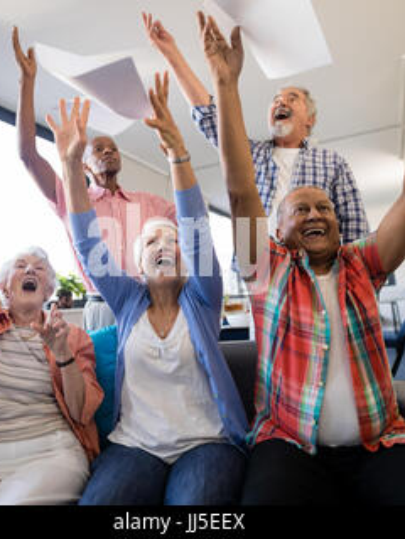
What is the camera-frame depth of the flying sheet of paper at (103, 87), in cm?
115.2
